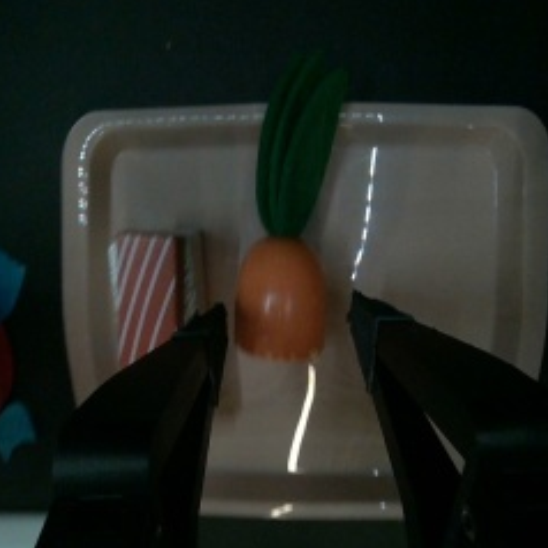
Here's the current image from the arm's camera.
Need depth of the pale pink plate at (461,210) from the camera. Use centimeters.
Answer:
About 18.7cm
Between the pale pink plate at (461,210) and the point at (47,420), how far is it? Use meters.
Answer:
About 0.259m
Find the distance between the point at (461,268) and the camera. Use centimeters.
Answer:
About 19.0cm
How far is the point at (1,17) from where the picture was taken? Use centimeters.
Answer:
About 19.9cm
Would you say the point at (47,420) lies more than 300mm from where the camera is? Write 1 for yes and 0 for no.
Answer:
0
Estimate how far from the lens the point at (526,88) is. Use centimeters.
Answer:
About 18.2cm
